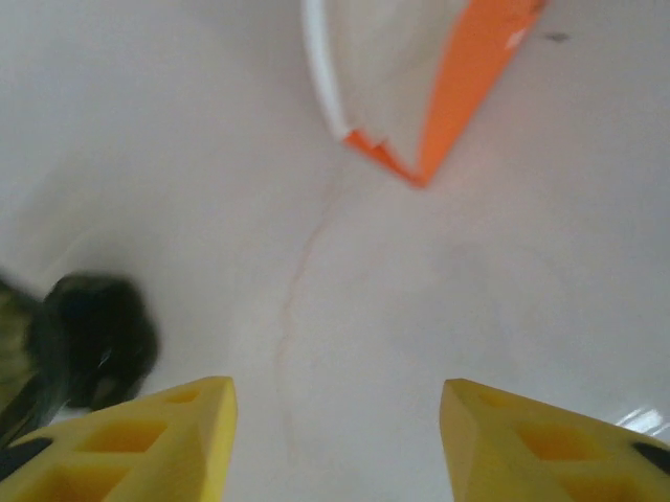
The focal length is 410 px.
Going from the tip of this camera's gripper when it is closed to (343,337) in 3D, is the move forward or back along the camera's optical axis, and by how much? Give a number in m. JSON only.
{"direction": "forward", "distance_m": 0.137}

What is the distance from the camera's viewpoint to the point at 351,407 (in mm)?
229

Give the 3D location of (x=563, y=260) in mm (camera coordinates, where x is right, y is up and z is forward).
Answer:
(113, -5, 200)

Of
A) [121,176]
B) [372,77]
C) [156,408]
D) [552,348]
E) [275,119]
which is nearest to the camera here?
[156,408]

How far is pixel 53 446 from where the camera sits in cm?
6.2

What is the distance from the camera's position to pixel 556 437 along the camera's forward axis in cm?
7.0

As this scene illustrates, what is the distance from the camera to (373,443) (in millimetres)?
224

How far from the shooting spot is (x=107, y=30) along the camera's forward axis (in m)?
0.28

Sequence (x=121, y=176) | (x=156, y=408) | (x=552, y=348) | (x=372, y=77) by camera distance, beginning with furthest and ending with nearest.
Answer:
(x=121, y=176), (x=552, y=348), (x=372, y=77), (x=156, y=408)

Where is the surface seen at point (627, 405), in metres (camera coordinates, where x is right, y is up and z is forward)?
(0.138, -0.072, 0.191)

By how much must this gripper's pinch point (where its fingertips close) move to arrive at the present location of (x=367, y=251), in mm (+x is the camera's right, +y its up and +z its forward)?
(18, 33, 134)

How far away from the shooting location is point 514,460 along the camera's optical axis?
5.9cm

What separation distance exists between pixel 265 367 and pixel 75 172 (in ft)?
0.64

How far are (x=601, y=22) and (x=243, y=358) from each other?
0.852 ft

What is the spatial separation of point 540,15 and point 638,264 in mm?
132

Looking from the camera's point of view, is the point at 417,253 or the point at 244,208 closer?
the point at 417,253

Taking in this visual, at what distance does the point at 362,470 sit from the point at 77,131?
0.29 metres

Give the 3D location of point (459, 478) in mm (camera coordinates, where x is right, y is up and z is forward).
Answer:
(25, -46, 82)

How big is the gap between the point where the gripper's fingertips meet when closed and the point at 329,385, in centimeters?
14.5

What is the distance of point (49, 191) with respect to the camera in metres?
0.29

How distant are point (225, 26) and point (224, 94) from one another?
0.04 metres

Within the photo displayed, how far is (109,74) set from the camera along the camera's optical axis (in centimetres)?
28.3

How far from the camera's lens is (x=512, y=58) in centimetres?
20.9

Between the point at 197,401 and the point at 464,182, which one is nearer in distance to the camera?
the point at 197,401

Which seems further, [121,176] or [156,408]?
[121,176]

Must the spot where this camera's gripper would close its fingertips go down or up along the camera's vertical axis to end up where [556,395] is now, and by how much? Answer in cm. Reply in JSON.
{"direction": "down", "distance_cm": 3.7}

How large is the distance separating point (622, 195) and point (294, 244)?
168 millimetres
